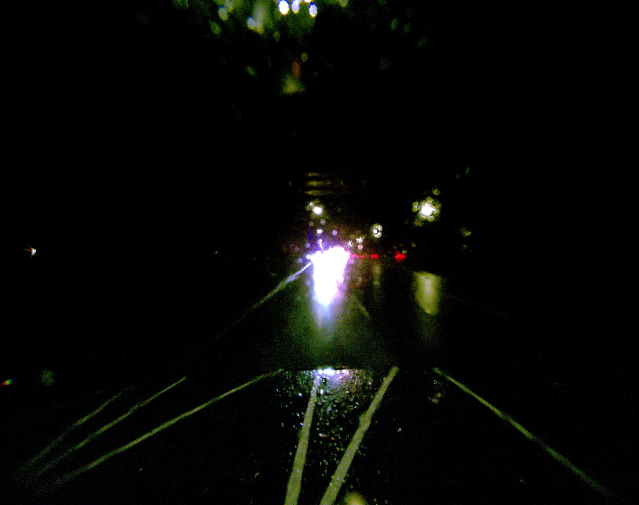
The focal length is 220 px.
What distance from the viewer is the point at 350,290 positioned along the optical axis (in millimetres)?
9732

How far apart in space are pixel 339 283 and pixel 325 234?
46111 mm

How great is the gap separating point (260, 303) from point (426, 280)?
9.18m

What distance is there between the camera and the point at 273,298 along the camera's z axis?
27.6ft

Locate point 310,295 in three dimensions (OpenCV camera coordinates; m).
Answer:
(-0.42, 1.57, 8.75)

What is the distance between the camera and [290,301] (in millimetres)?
7729

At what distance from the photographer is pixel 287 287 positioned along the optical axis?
37.2 ft

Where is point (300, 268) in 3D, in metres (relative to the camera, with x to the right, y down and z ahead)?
(-1.94, 1.31, 21.70)

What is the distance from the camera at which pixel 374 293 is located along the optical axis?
9.09 m

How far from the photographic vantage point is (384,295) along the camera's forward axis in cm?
850

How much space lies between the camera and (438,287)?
990 centimetres

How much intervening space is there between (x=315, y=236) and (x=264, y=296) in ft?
169

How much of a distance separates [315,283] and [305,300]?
428 cm

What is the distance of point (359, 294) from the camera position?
29.3ft

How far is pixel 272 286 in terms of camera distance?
10092 mm

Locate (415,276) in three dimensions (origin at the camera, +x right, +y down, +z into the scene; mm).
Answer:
(5976, 1355, 14202)
